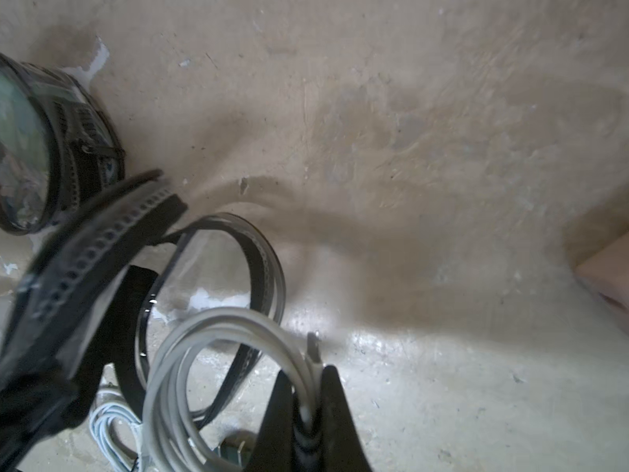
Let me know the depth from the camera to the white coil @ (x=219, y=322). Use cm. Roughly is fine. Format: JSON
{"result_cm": 9}
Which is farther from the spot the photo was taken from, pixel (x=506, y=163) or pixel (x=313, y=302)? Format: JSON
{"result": "pixel (x=313, y=302)"}
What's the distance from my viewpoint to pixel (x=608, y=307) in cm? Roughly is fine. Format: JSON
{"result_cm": 11}
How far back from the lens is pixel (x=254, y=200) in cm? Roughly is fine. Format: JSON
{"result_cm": 14}
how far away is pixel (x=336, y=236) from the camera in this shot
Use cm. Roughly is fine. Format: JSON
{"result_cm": 13}
